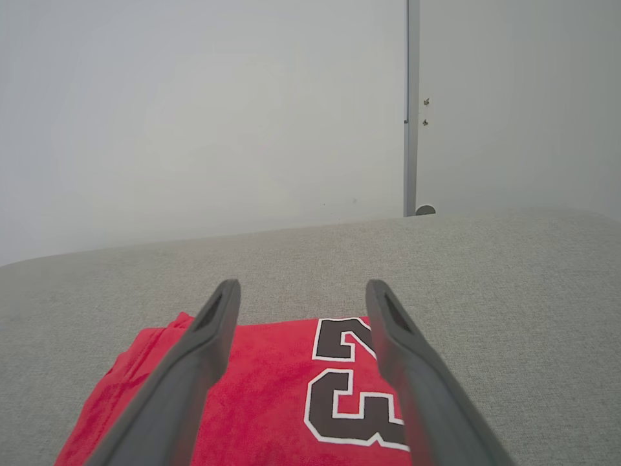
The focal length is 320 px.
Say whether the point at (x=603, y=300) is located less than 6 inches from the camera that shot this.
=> No
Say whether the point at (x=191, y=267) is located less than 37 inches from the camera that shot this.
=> Yes
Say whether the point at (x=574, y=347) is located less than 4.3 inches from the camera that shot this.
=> No
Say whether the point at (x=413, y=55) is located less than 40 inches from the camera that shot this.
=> Yes
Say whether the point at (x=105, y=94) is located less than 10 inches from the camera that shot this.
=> No
